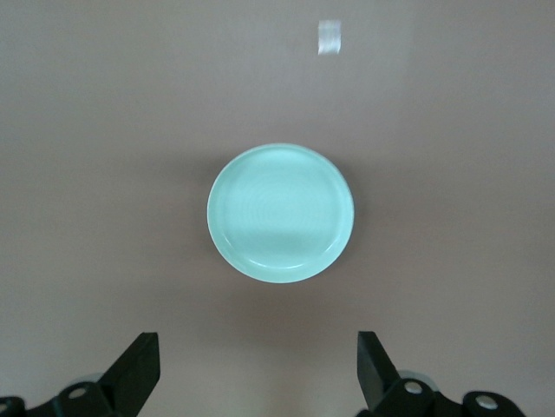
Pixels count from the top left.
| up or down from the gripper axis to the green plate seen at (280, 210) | up |
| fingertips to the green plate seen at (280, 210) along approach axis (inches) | 11.0 |
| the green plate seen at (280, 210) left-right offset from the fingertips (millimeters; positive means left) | -10 |
